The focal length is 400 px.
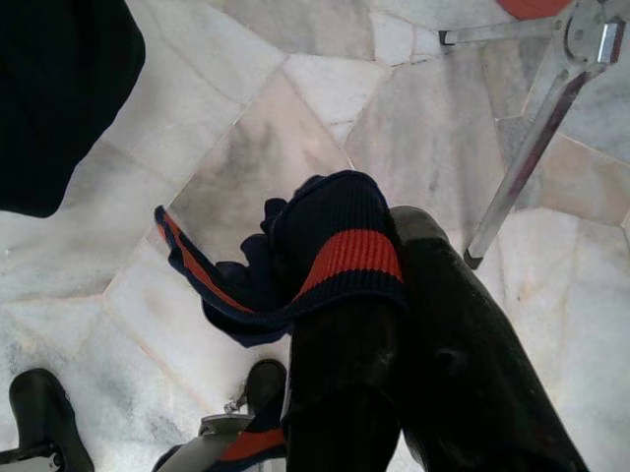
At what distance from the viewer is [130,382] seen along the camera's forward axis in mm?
606

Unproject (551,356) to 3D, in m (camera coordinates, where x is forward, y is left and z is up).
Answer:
(0.662, -0.390, -0.208)

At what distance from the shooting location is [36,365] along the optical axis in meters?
0.601

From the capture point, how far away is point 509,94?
2.366 feet

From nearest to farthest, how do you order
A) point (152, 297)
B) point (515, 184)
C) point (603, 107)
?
point (515, 184)
point (152, 297)
point (603, 107)

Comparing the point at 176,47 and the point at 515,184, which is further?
the point at 176,47

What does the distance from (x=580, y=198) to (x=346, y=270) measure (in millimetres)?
797

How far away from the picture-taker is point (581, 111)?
730 millimetres

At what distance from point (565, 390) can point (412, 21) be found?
691 mm

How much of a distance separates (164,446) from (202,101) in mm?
552

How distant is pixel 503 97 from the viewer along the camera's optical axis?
2.362 feet

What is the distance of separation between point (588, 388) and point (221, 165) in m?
0.709

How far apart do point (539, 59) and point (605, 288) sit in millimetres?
427

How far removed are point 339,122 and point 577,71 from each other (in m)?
0.369

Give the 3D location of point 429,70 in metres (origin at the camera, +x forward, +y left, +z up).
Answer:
(0.718, -0.204, 0.289)

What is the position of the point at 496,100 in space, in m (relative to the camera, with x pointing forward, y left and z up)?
(0.718, -0.324, 0.235)

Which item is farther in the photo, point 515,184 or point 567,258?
point 567,258

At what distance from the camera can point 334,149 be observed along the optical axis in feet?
2.249

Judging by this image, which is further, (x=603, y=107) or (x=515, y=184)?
(x=603, y=107)

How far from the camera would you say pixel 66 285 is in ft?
2.029

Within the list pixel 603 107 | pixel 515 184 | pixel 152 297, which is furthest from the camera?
pixel 603 107

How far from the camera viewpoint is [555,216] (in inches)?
27.48

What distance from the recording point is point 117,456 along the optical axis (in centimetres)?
59.1
